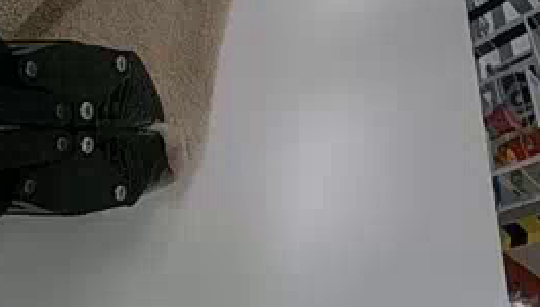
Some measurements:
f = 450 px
1. From where this photo was taken, how far away is pixel (x=534, y=236)?
I'd estimate 209.6 centimeters.
2. How far is pixel (x=70, y=134) from where the picture was taken?
I'd say 15.6 centimeters.
3. Do you think pixel (x=463, y=35) or pixel (x=193, y=260) is closer to the camera?
It's pixel (x=193, y=260).
4. Compare the depth of pixel (x=446, y=271) and pixel (x=76, y=201). Which is farther?
Pixel (x=446, y=271) sits farther back.
5. distance from camera to pixel (x=107, y=144)?
The camera is 17.0 centimeters from pixel (x=107, y=144).
6. how far away is pixel (x=463, y=35) from pixel (x=76, y=201)
Somewhere around 62.2 centimeters.
7. Distance between pixel (x=534, y=236) and pixel (x=193, y=260) please
233.0 centimeters
